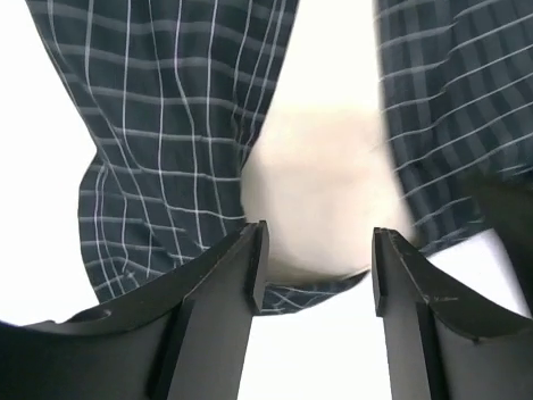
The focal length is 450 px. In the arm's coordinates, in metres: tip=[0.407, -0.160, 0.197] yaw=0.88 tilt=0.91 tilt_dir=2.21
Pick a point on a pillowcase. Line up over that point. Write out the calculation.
Pillowcase: at (177, 80)
Where the gripper would land: (271, 213)
Error right in the picture ≈ -0.050 m
Error up in the picture ≈ 0.069 m
Picture right, in the arm's axes = (cos(yaw), sin(yaw)) = (cos(0.88), sin(0.88)) = (0.637, 0.771)
Picture up, in the arm's axes = (-sin(yaw), cos(yaw)) = (-0.771, 0.637)
Move = error right · picture right + error up · picture up = -0.050 · (0.637, 0.771) + 0.069 · (-0.771, 0.637) = (-0.085, 0.005) m
Target = tip + move = (0.407, -0.160) + (-0.085, 0.005) = (0.322, -0.155) m
Distance to move = √((-0.085)² + 0.005²) = 0.085 m
Lined up already (within 0.02 m)? 0.085 ≥ 0.02, so no
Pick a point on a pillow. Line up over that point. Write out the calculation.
Pillow: at (324, 169)
Where the gripper would land: (271, 213)
Error right in the picture ≈ 0.029 m
Error up in the picture ≈ 0.024 m
Picture right, in the arm's axes = (cos(yaw), sin(yaw)) = (cos(0.88), sin(0.88)) = (0.637, 0.771)
Picture up, in the arm's axes = (-sin(yaw), cos(yaw)) = (-0.771, 0.637)
Move = error right · picture right + error up · picture up = 0.029 · (0.637, 0.771) + 0.024 · (-0.771, 0.637) = (0.000, 0.038) m
Target = tip + move = (0.407, -0.160) + (0.000, 0.038) = (0.407, -0.122) m
Distance to move = √(0.000² + 0.038²) = 0.038 m
Lined up already (within 0.02 m)? 0.038 ≥ 0.02, so no
